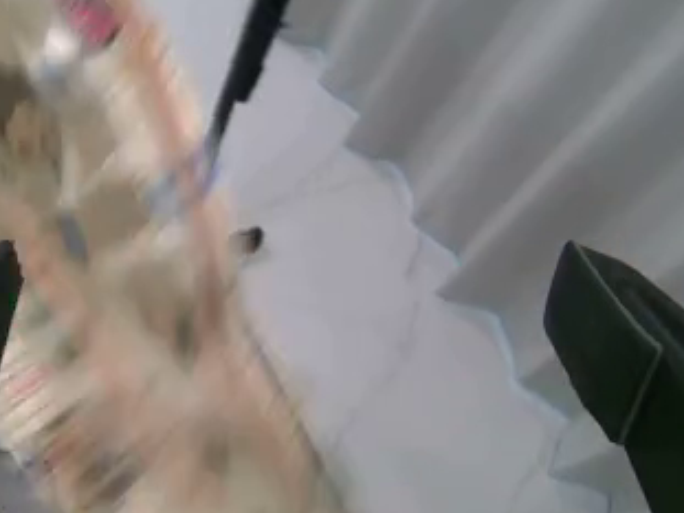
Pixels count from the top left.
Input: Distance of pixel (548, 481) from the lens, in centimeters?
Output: 142.4 cm
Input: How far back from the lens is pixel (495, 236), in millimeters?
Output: 1437 mm
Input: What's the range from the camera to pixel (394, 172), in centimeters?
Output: 169.3 cm
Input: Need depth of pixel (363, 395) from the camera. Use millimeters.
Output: 1367 mm
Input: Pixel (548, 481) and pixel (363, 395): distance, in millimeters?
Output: 397 mm
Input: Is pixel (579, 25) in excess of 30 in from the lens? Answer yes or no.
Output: Yes
